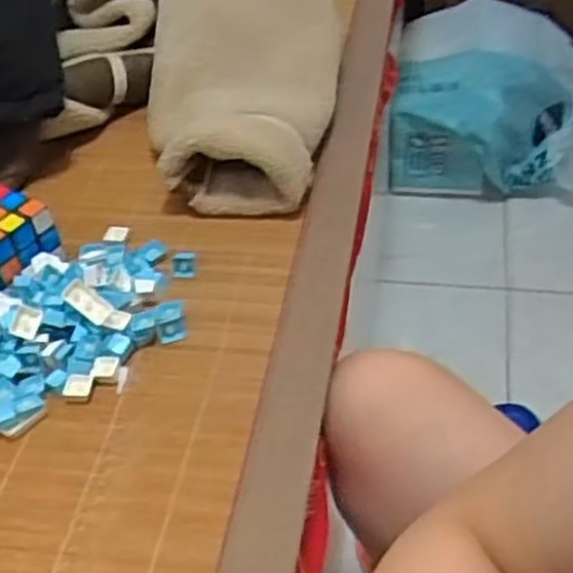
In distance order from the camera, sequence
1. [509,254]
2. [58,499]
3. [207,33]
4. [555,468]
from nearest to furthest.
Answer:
[555,468] → [58,499] → [207,33] → [509,254]

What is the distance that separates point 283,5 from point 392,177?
1.937ft

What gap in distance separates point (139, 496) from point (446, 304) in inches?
33.66

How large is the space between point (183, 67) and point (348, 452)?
43.7 centimetres

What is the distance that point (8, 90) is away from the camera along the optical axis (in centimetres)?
73.3

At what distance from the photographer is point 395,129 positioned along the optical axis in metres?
1.42

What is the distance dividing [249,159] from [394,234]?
75.7 cm

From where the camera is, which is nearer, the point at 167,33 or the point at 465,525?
the point at 465,525

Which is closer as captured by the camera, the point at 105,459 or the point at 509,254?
the point at 105,459

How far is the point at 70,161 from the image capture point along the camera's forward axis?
2.687ft

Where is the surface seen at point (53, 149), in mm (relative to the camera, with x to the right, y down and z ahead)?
(-229, -135, 820)

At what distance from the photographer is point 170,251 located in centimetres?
69.0

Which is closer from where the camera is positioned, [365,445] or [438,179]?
[365,445]

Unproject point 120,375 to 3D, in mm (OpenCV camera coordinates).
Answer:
(-121, 65, 599)

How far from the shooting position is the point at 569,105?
1544 millimetres

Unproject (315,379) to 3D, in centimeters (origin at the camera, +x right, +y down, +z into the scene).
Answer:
(2.1, 6.8, 58.9)

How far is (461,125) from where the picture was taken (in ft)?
4.49

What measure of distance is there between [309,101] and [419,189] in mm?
731

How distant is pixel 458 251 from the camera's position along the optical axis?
1375 millimetres

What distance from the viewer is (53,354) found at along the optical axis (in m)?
0.61

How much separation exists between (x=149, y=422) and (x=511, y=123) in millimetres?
1044

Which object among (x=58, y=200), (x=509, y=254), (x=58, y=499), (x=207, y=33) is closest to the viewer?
(x=58, y=499)

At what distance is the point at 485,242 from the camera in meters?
1.39
